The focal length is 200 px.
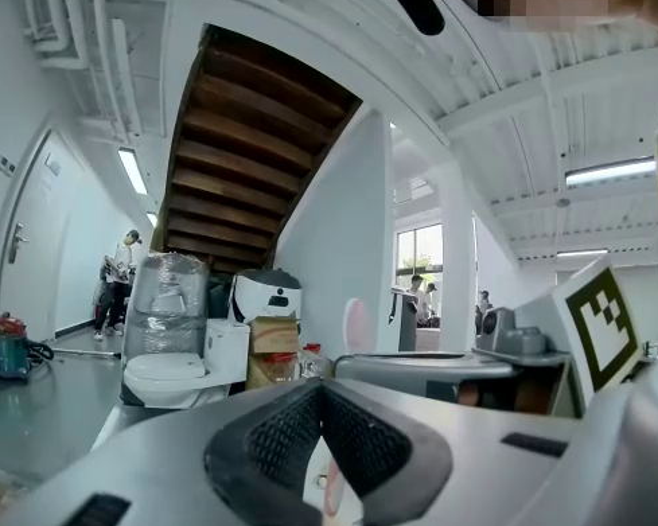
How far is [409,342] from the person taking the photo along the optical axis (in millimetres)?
1617

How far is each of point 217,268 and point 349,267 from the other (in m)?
1.794

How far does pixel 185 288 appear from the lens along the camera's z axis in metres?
1.218

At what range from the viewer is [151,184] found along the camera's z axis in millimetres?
2764

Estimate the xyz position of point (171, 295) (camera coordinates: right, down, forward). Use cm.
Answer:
(-107.0, 20.8, 115.4)

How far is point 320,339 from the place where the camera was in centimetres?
150.1

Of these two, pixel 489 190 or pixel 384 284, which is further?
pixel 489 190

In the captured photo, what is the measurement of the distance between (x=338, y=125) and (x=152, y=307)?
200.4 cm

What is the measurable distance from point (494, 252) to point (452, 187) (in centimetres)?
538.8

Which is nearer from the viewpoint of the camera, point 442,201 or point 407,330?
point 407,330

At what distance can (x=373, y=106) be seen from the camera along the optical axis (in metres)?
1.354

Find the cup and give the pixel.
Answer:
[341,522]

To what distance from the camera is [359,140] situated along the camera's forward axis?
5.178 ft

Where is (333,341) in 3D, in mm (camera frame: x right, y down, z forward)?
(31, 561, 1394)

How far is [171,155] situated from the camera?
4.211 ft

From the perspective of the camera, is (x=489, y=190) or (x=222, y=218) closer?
(x=222, y=218)

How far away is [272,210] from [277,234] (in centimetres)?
34.4

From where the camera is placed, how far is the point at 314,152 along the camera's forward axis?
1794 mm
